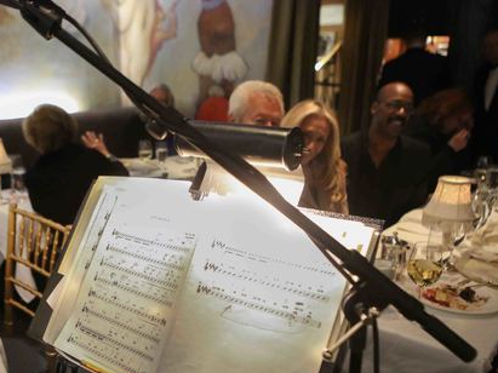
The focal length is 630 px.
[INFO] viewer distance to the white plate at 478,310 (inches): 61
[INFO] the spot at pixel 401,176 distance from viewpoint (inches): 105
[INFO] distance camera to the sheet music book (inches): 44
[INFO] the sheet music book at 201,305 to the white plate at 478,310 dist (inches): 32
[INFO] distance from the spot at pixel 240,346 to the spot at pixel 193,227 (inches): 10
